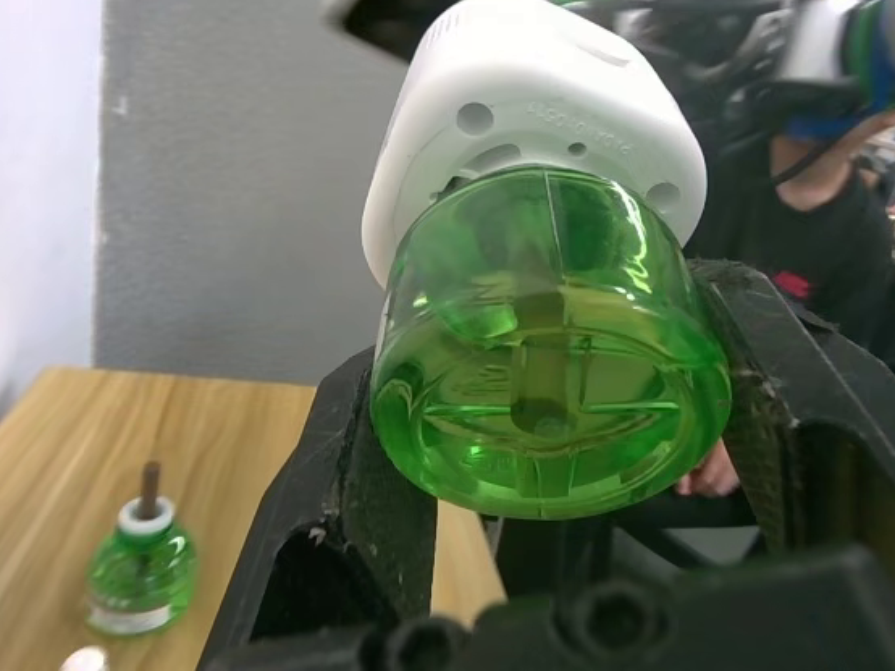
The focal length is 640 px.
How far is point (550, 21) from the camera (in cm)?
11.0
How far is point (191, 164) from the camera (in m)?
0.576
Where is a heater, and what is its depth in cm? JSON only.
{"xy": [530, 107], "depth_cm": 9.6}
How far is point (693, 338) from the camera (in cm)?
7.1
